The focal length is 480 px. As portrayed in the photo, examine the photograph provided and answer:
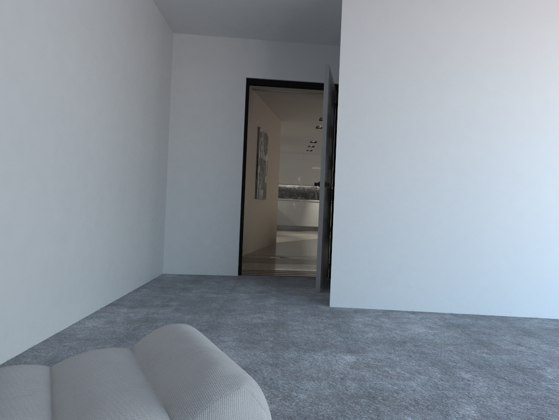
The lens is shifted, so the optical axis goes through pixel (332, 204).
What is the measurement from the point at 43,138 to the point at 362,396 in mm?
1973

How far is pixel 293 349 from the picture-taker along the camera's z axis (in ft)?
8.30

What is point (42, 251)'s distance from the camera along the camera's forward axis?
244cm

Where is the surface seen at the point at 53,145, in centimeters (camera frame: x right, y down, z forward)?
(-146, -31, 251)

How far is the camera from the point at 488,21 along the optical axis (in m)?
3.62

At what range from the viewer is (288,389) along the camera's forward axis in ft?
6.47

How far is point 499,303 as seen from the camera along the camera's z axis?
360 centimetres

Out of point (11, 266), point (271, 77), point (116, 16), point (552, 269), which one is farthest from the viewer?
point (271, 77)

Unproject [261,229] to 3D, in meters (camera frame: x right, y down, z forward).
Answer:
(-1.23, 0.42, 8.34)

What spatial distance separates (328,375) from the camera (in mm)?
2146

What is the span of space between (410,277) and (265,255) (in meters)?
3.94

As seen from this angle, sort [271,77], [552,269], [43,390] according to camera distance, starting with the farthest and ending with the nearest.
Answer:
[271,77]
[552,269]
[43,390]

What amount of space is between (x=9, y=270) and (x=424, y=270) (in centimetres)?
261

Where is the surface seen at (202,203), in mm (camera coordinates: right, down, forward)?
(-1355, -16, 5023)

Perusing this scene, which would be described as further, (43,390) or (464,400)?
(464,400)

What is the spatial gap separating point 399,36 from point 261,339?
7.97 ft

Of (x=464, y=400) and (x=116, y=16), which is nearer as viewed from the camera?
(x=464, y=400)

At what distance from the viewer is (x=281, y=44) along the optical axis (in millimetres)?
5112

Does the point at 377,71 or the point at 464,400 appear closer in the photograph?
the point at 464,400

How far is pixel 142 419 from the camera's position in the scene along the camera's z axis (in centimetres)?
89

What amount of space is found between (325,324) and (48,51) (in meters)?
2.18

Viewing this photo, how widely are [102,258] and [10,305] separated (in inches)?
43.5

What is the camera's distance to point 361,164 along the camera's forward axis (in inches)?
144
